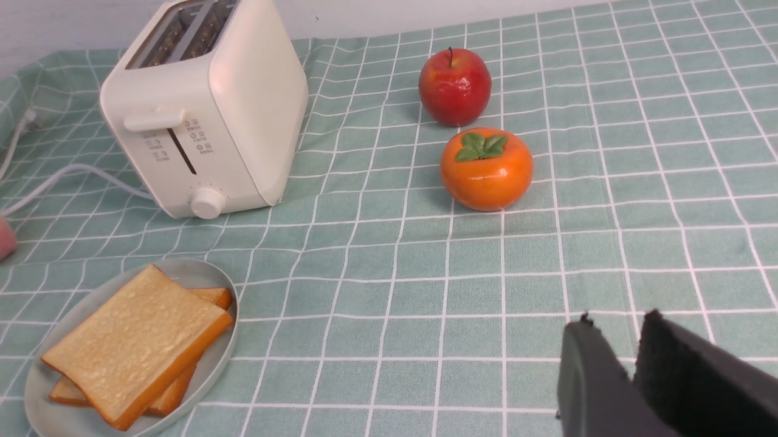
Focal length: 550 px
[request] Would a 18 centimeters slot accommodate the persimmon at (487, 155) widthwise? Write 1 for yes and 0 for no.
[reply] 1
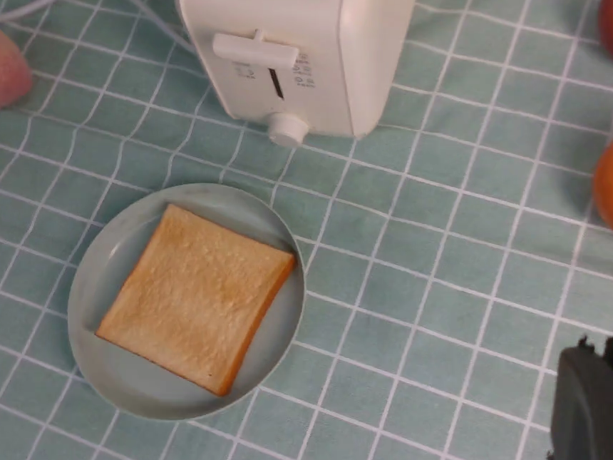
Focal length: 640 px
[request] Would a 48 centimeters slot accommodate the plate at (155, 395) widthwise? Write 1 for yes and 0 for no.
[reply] 1
